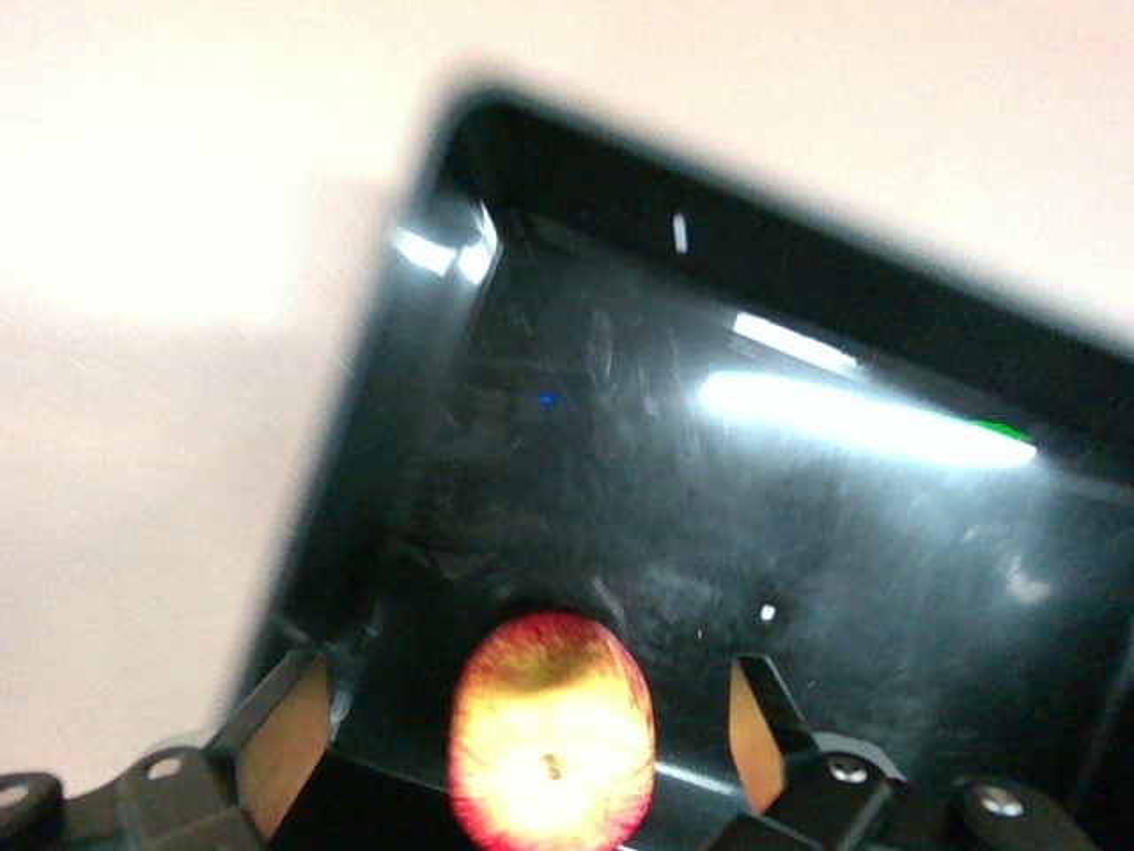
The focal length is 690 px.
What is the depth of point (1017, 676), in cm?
27.8
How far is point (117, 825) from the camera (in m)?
0.097
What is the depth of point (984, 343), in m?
0.204
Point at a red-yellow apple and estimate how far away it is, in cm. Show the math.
Position in the image: (551, 738)
Endpoints: (449, 731), (654, 731)
Size in pixels = 654 - 449 = 205 px
Real size ~ 6.5 cm
Depth = focal length * real size / size in pixels = 690 * 6.5 / 205 = 21.9 cm
